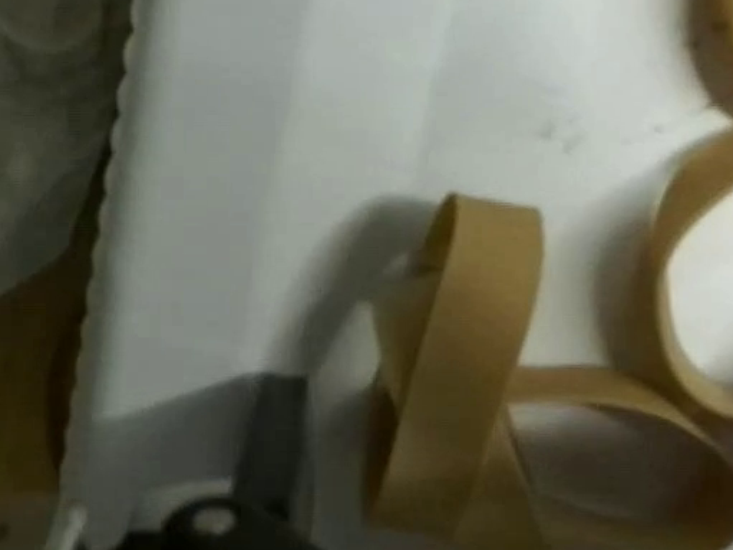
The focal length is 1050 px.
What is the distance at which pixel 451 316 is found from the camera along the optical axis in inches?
5.48

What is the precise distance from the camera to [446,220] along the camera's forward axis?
148 millimetres

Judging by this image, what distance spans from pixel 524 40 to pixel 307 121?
0.03 meters

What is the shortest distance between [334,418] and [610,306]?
0.05m

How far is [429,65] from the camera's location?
0.497 feet

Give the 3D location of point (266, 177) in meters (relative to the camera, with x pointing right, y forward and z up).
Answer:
(-0.014, 0.154, 0.014)

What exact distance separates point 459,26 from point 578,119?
0.073ft

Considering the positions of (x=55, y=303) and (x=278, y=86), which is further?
(x=55, y=303)

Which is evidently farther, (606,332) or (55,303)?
(55,303)

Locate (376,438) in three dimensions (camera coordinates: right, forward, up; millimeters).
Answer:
(2, 158, -25)

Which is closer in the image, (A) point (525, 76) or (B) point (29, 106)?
(A) point (525, 76)

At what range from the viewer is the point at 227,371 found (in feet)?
0.53

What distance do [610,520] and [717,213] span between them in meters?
0.05

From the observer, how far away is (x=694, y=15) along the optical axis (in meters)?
0.15

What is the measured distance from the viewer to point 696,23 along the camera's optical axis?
151 millimetres

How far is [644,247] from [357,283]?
44 mm

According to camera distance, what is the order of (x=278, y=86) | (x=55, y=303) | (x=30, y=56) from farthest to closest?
1. (x=55, y=303)
2. (x=30, y=56)
3. (x=278, y=86)

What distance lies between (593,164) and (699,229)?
0.065 feet

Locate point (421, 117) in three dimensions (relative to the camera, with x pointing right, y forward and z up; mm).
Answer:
(8, 153, 23)

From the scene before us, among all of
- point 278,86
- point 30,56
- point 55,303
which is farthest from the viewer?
point 55,303

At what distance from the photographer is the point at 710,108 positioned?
0.15 meters

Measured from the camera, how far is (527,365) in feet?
0.54

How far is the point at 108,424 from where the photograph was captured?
163 millimetres
